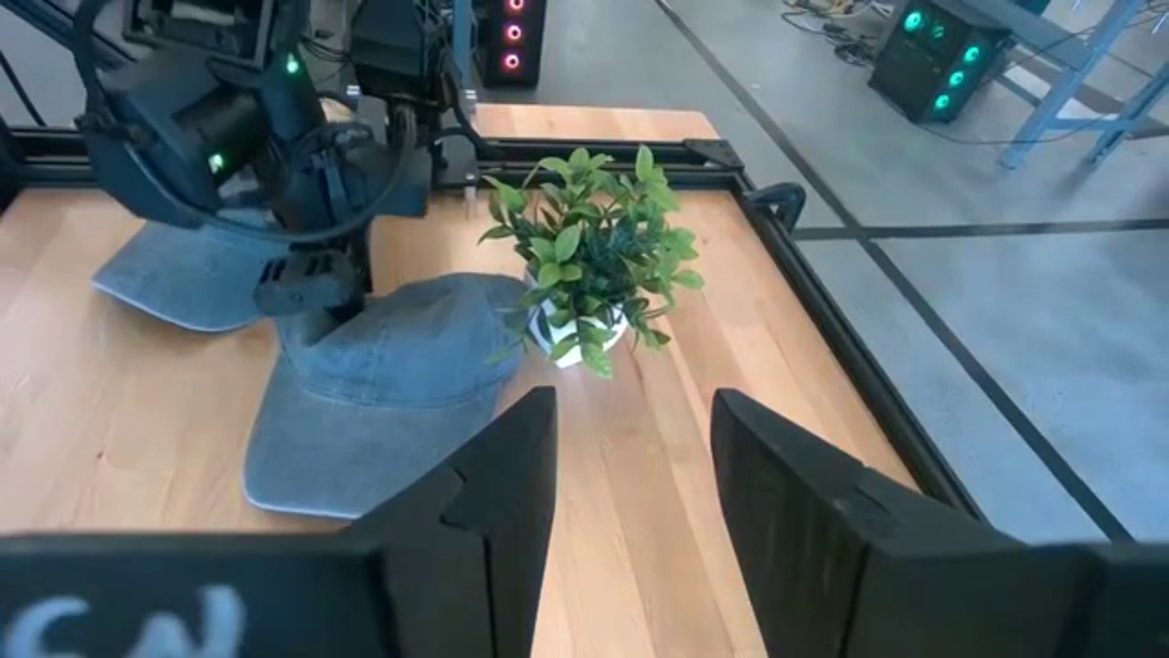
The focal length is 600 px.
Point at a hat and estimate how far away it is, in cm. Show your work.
Pixel: (388, 382)
Edge pixels: (270, 384), (495, 402)
Apparent size = √((495 − 270)² + (402 − 384)²) = 226 px
Actual size ≈ 15.8 cm
Depth = focal length × actual size ÷ apparent size = 600 × 15.8 ÷ 226 = 41.9 cm
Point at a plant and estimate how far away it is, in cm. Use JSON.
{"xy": [603, 249], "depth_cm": 41.3}
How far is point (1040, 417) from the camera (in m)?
1.837
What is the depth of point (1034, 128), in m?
3.078
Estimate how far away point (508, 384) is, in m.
0.474
